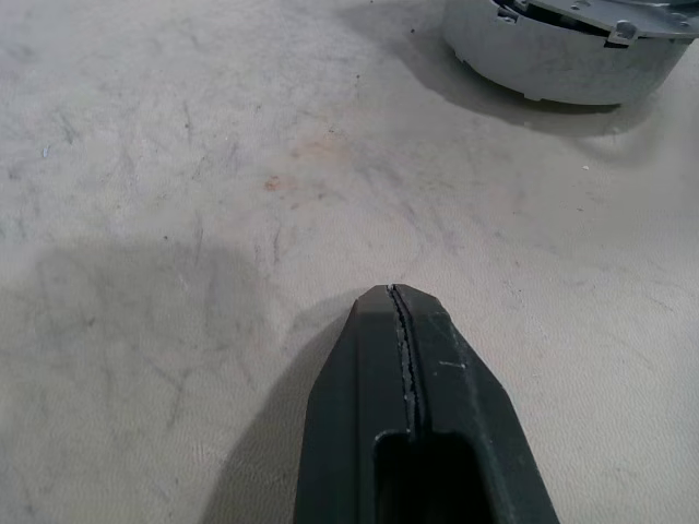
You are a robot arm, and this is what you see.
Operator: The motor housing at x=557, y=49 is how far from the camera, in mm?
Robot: Looks like 116 mm.
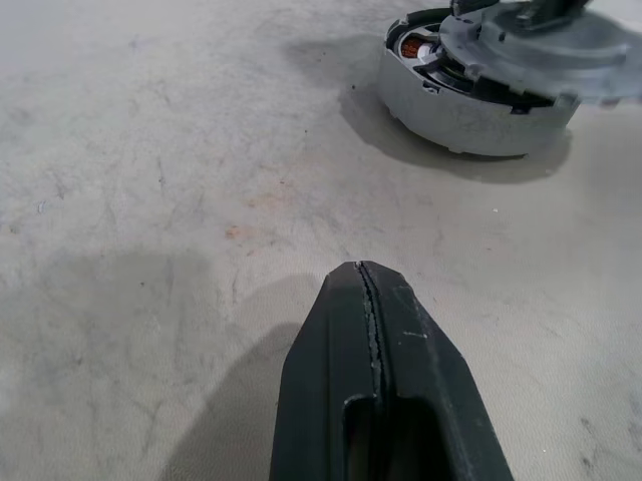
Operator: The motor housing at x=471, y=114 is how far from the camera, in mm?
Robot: Looks like 130 mm.
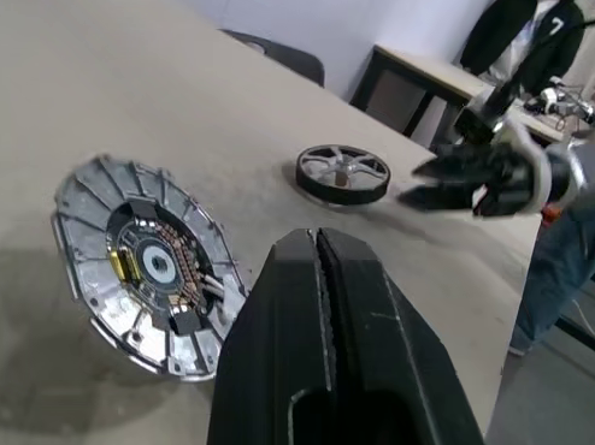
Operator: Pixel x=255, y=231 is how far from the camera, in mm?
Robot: Looks like 322 mm.
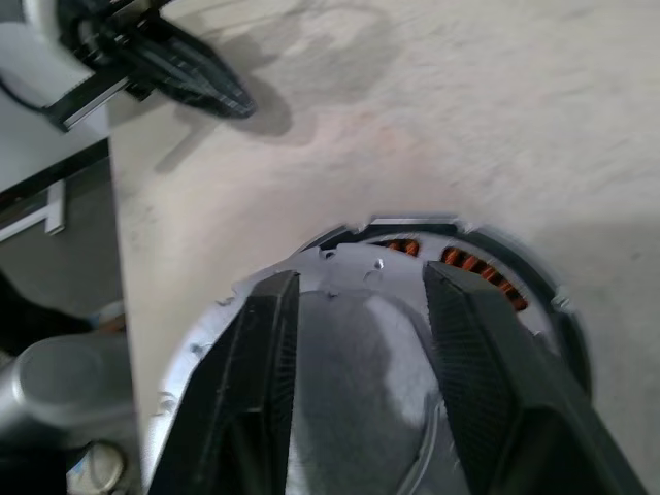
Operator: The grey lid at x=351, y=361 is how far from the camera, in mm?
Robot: Looks like 98 mm.
